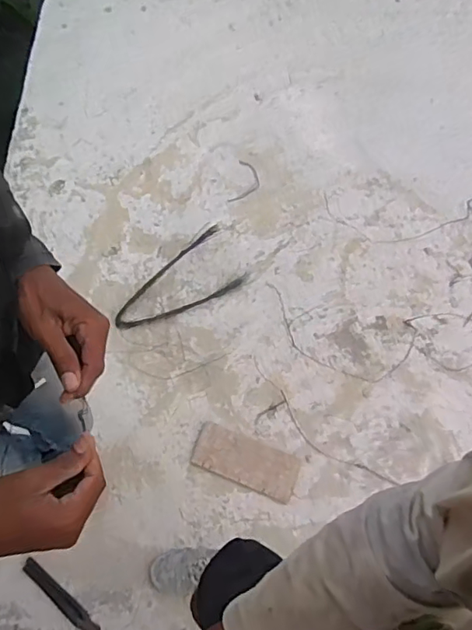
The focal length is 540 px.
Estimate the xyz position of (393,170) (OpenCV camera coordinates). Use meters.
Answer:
(0.574, -0.534, 2.046)

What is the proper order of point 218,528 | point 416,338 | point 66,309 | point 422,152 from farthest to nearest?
point 422,152 > point 416,338 > point 218,528 > point 66,309

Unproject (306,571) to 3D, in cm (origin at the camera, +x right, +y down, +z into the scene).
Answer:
(5.6, 21.0, 44.3)

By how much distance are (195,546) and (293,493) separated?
0.307 m

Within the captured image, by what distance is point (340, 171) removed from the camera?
199.1 centimetres

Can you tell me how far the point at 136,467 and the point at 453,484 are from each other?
1.176m

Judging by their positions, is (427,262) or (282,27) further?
(282,27)

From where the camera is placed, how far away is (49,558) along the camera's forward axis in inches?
51.62

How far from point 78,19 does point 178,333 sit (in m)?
1.398

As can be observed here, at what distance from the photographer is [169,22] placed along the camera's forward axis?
86.69 inches

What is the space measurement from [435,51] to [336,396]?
4.904ft

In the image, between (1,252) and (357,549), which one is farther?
(1,252)

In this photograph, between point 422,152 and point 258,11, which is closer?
point 422,152

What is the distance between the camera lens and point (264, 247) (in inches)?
72.15

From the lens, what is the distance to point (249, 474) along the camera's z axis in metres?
1.503

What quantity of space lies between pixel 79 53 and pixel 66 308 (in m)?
1.917

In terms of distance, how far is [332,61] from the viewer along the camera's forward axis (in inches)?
86.71

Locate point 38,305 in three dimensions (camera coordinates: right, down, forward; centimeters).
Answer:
(-19.6, -1.0, 51.4)

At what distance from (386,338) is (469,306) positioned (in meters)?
0.299

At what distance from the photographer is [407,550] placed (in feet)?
1.358

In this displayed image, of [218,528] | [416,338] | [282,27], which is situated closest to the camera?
[218,528]

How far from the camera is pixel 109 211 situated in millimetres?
1791

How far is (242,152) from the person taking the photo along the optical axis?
1973 mm
